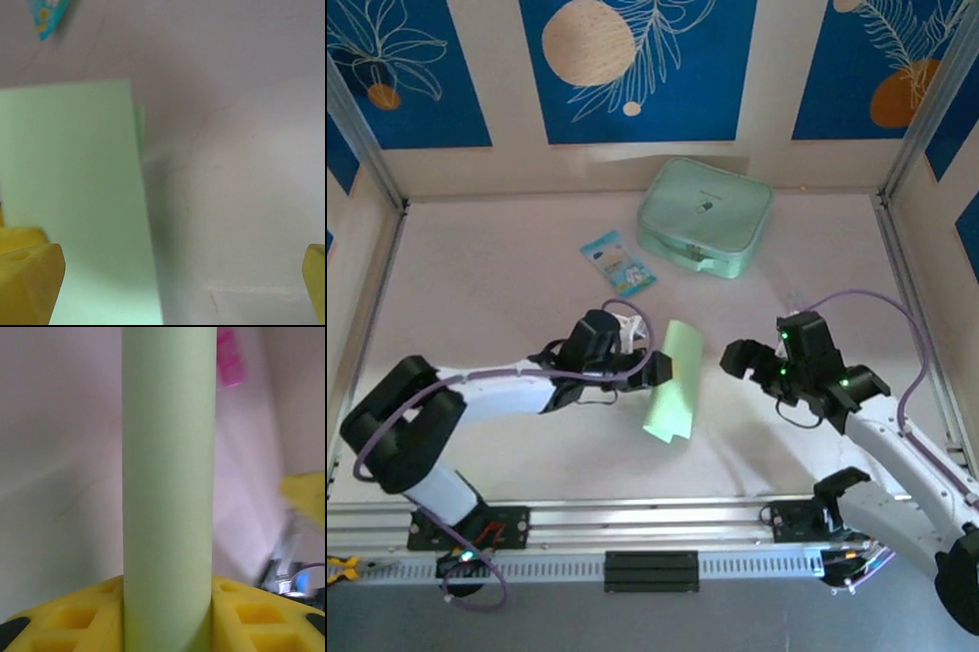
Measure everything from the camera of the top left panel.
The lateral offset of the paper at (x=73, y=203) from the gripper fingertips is 0.068m left.
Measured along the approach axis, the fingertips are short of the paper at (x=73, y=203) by 0.065m.
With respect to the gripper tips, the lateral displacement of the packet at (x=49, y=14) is 0.154m left.
